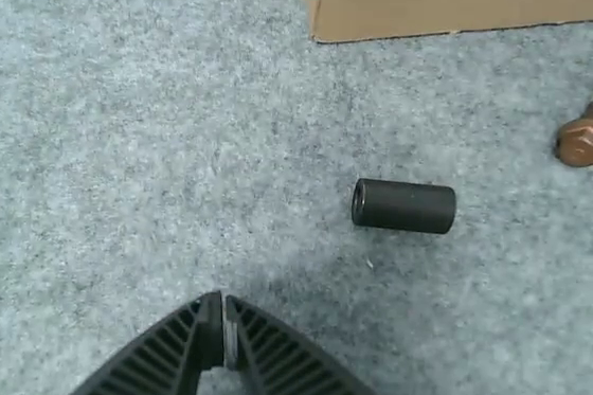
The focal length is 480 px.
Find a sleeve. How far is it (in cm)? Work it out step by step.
Pixel: (402, 205)
Edge pixels: (353, 201), (455, 211)
Size in the image = √((455 − 353)² + (211 − 201)²) = 102 px
True size ≈ 3.6 cm
Distance from the camera = focal length × true size / size in the image = 480 × 3.6 / 102 = 16.9 cm
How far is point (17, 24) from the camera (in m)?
0.224
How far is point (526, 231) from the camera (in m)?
0.187
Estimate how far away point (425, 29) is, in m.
0.221
